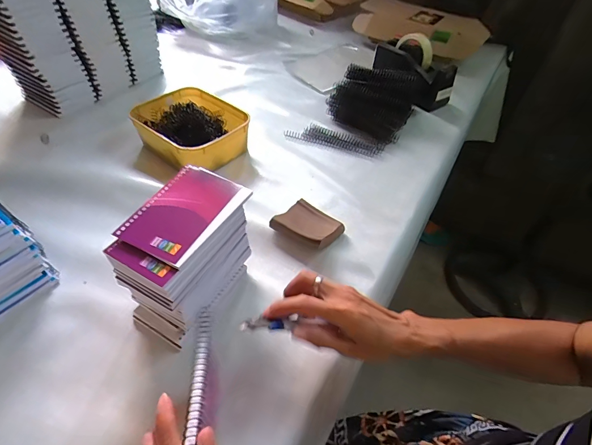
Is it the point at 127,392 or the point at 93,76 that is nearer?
the point at 127,392

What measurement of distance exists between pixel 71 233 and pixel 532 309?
1703mm

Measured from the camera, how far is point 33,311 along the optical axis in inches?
16.69

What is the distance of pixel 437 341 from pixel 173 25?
1187mm

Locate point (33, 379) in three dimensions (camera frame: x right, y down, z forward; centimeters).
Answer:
(-28.6, 17.0, 36.7)

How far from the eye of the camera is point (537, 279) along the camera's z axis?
1.428 meters

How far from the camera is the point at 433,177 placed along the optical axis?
66.4 centimetres

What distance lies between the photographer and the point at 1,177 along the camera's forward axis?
58.5cm

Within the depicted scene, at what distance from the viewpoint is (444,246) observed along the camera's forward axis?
1.576 meters

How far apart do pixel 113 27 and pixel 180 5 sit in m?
0.336

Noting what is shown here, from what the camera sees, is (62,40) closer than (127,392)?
No

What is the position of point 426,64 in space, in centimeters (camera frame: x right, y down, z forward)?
(31.2, -37.6, 80.9)

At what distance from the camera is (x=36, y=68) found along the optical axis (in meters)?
0.657

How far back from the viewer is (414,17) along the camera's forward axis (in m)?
1.025

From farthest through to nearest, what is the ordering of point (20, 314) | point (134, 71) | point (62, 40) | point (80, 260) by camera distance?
point (134, 71), point (62, 40), point (80, 260), point (20, 314)

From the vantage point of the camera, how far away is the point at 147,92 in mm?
881

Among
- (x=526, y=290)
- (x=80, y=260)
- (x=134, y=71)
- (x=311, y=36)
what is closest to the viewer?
(x=80, y=260)

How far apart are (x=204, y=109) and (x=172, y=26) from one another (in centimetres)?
58.9

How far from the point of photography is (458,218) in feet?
4.730

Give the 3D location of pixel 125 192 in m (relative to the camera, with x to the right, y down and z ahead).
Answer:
(-0.283, -0.050, 0.561)

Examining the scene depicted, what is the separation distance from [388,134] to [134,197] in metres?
0.501

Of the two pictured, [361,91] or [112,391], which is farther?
[361,91]

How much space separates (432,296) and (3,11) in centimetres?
162.7
